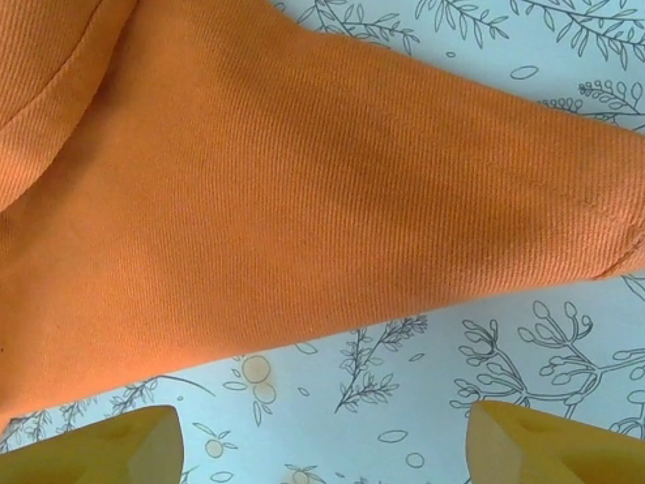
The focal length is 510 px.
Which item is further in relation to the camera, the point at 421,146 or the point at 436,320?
the point at 436,320

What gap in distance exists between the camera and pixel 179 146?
0.17m

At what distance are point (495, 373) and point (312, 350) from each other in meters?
0.07

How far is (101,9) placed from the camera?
162mm

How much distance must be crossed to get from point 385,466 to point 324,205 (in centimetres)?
10.3

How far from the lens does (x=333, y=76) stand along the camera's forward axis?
0.15 meters

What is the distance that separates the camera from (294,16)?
0.607 ft

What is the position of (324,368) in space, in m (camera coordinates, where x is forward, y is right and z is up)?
(0.193, 0.001, -0.048)

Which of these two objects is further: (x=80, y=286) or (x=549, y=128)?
(x=80, y=286)

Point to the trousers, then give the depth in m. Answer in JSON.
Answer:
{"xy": [223, 170], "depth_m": 0.160}

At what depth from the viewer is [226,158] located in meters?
0.16

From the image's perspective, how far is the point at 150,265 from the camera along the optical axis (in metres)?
0.18

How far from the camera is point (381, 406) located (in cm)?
18.6

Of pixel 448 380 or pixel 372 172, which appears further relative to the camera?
pixel 448 380

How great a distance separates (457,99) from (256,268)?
0.261 feet

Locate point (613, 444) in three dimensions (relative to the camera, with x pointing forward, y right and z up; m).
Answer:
(0.073, 0.041, -0.029)

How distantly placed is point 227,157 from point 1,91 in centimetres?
7.1

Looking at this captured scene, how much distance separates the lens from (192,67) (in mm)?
168
